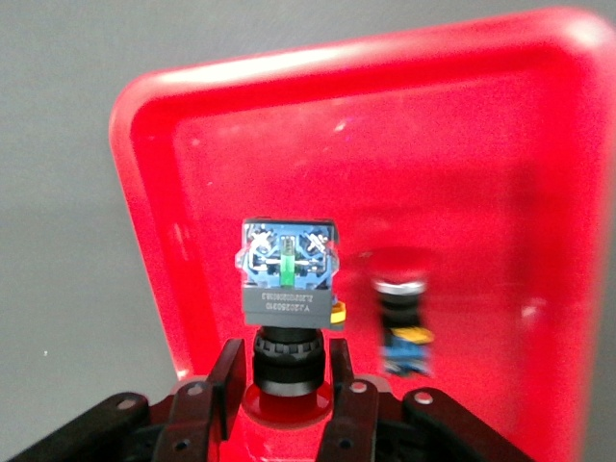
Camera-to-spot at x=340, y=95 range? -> 214 millimeters
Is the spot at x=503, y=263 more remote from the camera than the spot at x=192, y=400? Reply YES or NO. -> YES
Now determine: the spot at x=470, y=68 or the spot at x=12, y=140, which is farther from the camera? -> the spot at x=12, y=140
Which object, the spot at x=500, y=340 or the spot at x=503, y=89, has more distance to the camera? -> the spot at x=500, y=340
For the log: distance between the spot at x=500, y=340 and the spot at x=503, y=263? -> 58 millimeters
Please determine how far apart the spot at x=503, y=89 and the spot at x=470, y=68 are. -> 25 millimeters
